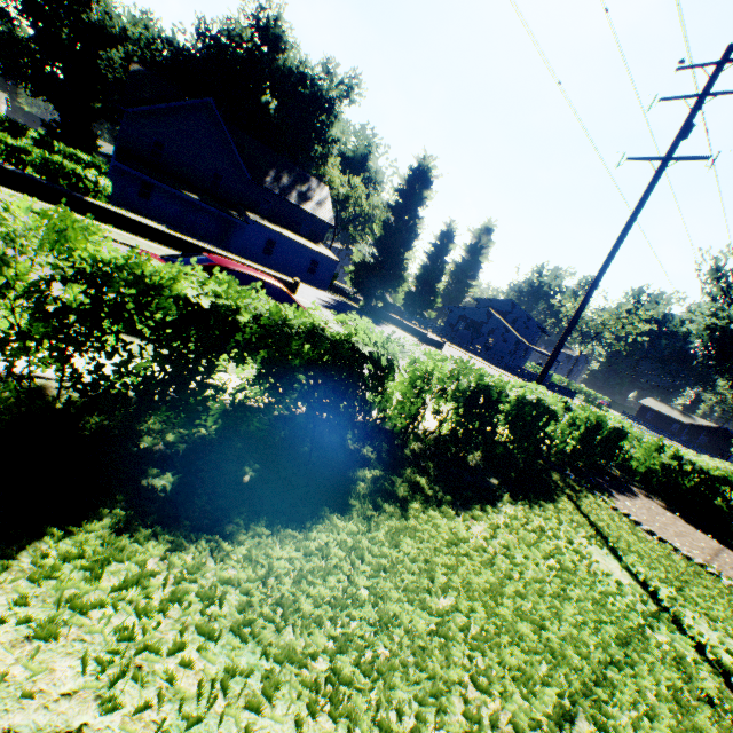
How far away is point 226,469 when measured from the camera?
3889 mm

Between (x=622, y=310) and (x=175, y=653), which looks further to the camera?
(x=622, y=310)

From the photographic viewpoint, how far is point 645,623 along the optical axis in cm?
470

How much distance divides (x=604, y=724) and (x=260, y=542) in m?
3.15

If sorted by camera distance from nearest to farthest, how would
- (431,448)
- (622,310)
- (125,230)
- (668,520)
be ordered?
(431,448)
(668,520)
(125,230)
(622,310)

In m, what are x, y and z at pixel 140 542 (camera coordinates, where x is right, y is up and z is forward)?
(-1.67, -1.30, 2.70)

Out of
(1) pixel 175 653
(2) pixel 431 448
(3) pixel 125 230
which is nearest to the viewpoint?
(1) pixel 175 653

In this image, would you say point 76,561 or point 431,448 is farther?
point 431,448

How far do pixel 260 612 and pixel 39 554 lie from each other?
1440mm

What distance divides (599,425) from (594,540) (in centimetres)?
596

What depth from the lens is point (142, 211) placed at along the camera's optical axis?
32469 mm

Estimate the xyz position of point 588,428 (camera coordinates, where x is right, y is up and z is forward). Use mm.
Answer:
(6926, -1951, 11453)

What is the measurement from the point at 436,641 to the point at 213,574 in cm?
184

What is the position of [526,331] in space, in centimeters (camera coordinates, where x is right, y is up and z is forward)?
(2560, 560, 5872)

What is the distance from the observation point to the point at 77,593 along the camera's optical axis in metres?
2.19

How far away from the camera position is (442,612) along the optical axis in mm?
3297

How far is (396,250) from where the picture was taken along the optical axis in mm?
35719

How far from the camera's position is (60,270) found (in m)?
3.00

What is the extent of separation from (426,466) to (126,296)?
502 cm

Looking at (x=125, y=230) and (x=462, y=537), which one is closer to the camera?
(x=462, y=537)

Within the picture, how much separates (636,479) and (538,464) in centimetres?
786

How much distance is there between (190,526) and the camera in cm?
301

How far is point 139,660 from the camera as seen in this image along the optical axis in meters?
2.05
